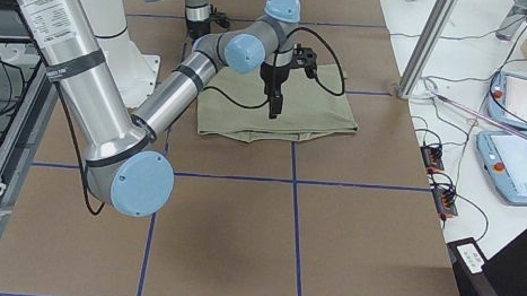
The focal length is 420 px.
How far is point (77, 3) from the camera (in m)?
0.617
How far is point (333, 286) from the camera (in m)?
1.052
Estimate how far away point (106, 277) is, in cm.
106.2
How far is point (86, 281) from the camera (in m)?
1.057
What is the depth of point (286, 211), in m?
1.181
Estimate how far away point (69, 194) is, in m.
1.209
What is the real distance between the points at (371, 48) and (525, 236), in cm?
97.8
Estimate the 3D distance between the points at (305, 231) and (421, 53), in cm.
67.5
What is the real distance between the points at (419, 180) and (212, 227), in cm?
63.5
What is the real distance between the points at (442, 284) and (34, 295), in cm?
102.6
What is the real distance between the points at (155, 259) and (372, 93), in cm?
95.1
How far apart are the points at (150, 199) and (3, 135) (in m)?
1.920
